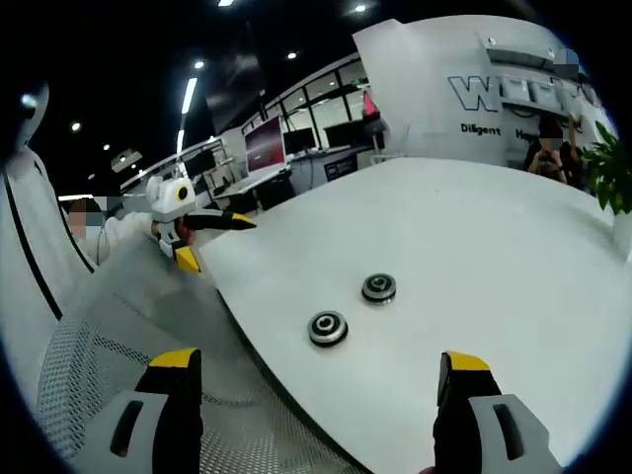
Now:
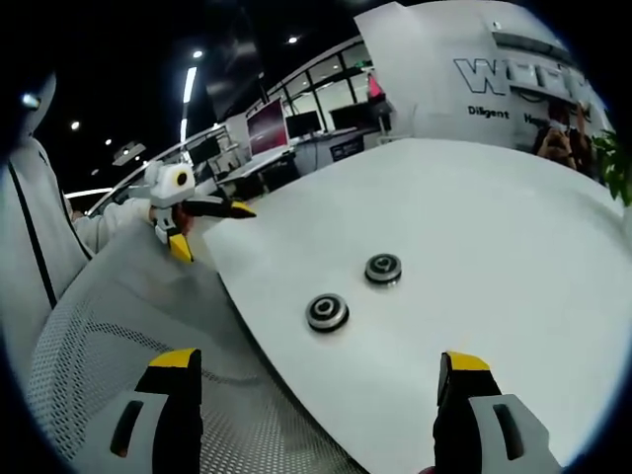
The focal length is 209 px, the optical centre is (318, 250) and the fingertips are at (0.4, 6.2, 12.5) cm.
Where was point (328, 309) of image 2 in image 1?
[329, 325]
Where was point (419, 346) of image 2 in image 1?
[414, 359]
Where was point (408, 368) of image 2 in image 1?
[405, 380]
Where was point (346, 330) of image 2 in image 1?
[345, 345]
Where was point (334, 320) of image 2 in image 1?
[334, 335]
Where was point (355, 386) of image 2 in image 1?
[356, 396]
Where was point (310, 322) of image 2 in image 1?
[312, 337]
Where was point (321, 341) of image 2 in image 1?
[322, 354]
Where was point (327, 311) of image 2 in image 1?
[328, 327]
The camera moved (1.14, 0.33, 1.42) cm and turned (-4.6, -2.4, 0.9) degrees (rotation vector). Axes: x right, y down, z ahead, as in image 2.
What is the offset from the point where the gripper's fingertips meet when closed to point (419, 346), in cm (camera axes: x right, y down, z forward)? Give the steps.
In image 1: (414, 359)
Lens distortion: too large to triangulate
Depth by eye ≈ 15.7 cm
Right of the camera ≈ 9.0 cm
Down from the camera ≈ 8.5 cm
Offset = (right, down, depth) − fingertips = (9.0, 8.5, 15.7) − (0.4, 6.2, 12.5) = (8.6, 2.3, 3.2) cm
Between the fingers? no
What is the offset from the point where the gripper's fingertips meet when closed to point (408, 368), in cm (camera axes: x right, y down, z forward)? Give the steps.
In image 1: (405, 380)
Lens distortion: too large to triangulate
Depth by eye ≈ 14.3 cm
Right of the camera ≈ 7.5 cm
Down from the camera ≈ 9.9 cm
Offset = (right, down, depth) − fingertips = (7.5, 9.9, 14.3) − (0.4, 6.2, 12.5) = (7.1, 3.7, 1.8) cm
Between the fingers? no
